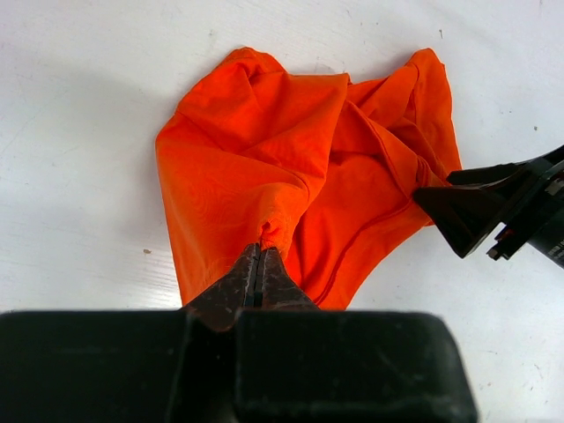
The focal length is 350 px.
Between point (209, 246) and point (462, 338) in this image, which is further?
point (462, 338)

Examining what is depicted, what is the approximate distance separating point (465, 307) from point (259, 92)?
401 mm

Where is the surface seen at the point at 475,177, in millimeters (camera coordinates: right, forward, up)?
(203, 348, 38)

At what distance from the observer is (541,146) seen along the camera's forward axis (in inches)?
19.13

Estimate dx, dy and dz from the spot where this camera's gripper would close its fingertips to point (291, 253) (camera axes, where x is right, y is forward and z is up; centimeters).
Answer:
(2.1, 20.2, -2.2)

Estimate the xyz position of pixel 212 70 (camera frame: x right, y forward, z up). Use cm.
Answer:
(-5.4, 29.9, 12.5)

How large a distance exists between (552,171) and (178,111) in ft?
0.946

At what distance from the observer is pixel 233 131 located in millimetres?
295

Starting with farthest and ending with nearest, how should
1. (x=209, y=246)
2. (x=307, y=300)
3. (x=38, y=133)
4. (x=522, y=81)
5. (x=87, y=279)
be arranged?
(x=522, y=81) > (x=87, y=279) > (x=38, y=133) > (x=209, y=246) > (x=307, y=300)

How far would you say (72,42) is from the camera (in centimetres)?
28.0

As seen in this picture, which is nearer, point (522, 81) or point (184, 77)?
point (184, 77)

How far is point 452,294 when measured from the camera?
461mm

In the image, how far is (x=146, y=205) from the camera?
0.316 m

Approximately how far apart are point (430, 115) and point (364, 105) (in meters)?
0.102

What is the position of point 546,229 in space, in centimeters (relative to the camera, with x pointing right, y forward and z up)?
(21.0, 26.4, -1.1)

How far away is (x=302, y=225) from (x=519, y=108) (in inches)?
14.15

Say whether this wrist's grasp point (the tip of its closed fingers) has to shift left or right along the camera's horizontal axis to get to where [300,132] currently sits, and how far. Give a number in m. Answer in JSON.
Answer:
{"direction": "right", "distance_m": 0.026}

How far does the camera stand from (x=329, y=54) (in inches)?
14.11

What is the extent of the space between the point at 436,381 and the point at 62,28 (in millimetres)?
351

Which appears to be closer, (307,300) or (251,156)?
(307,300)

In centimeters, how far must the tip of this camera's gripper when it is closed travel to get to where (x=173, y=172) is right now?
14.0

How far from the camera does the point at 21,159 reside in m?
0.279

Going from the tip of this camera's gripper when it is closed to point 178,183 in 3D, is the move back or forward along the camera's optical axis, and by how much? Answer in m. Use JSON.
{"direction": "forward", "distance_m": 0.100}

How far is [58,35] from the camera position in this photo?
277 mm

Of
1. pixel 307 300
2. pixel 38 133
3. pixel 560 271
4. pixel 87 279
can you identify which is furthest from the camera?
pixel 560 271

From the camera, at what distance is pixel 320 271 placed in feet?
1.169

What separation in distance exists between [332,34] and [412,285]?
30.9cm
